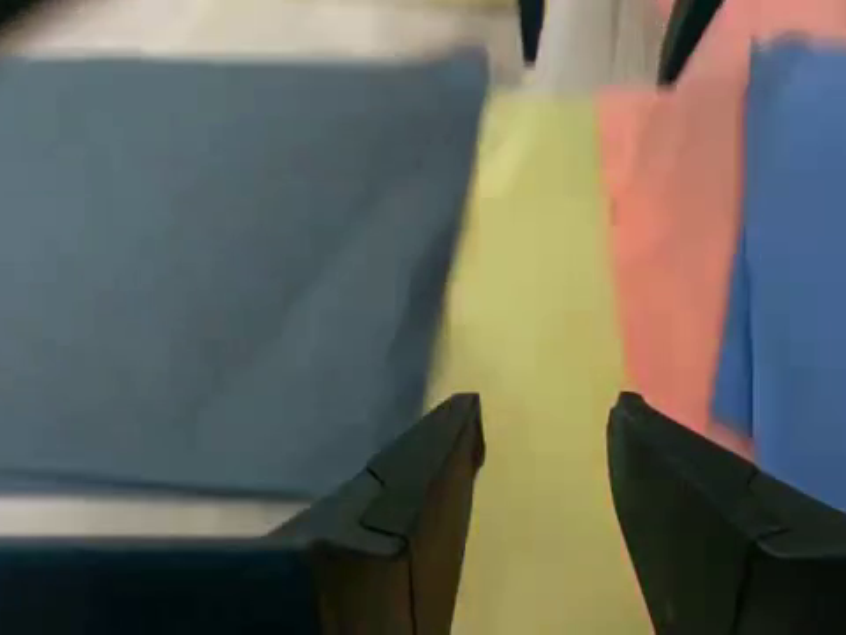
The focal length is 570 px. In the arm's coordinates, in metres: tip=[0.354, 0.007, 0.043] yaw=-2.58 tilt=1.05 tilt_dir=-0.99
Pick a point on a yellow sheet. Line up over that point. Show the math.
Yellow sheet: at (527, 351)
Spot straight below the gripper: (530, 523)
Error right in the picture: about 0.002 m
Error up in the picture: about 0.054 m
Picture right, in the arm's axes = (cos(yaw), sin(yaw)) = (cos(-2.58), sin(-2.58)) = (-0.846, -0.533)
Picture up, in the arm's axes = (-sin(yaw), cos(yaw)) = (0.533, -0.846)
Move = error right * picture right + error up * picture up = 0.002 * (-0.846, -0.533) + 0.054 * (0.533, -0.846) = (0.027, -0.047) m
New position = tip + move = (0.354, 0.007) + (0.027, -0.047) = (0.381, -0.040) m
Distance to move = sqrt(0.027^2 + (-0.047)^2) = 0.054 m
Lined up before moving (within 0.02 m)? 0.054 >= 0.02, so no
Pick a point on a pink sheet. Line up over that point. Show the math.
Pink sheet: at (668, 131)
Spot straight below the gripper: (530, 523)
Error right in the picture: about 0.068 m
Error up in the picture: about 0.163 m
Picture right, in the arm's axes = (cos(yaw), sin(yaw)) = (cos(-2.58), sin(-2.58)) = (-0.846, -0.533)
Picture up, in the arm's axes = (-sin(yaw), cos(yaw)) = (0.533, -0.846)
Move = error right * picture right + error up * picture up = 0.068 * (-0.846, -0.533) + 0.163 * (0.533, -0.846) = (0.029, -0.174) m
New position = tip + move = (0.354, 0.007) + (0.029, -0.174) = (0.383, -0.167) m
Distance to move = sqrt(0.029^2 + (-0.174)^2) = 0.176 m
Lined up before moving (within 0.02 m)? 0.176 >= 0.02, so no
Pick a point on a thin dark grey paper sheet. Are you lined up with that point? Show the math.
Thin dark grey paper sheet: at (187, 214)
Spot straight below the gripper: (530, 523)
Error right in the picture: about -0.131 m
Error up in the picture: about 0.125 m
Picture right, in the arm's axes = (cos(yaw), sin(yaw)) = (cos(-2.58), sin(-2.58)) = (-0.846, -0.533)
Picture up, in the arm's axes = (-sin(yaw), cos(yaw)) = (0.533, -0.846)
Move = error right * picture right + error up * picture up = -0.131 * (-0.846, -0.533) + 0.125 * (0.533, -0.846) = (0.177, -0.036) m
New position = tip + move = (0.354, 0.007) + (0.177, -0.036) = (0.531, -0.029) m
Distance to move = sqrt(0.177^2 + (-0.036)^2) = 0.181 m
Lined up (within 0.02 m)? 0.181 >= 0.02, so no
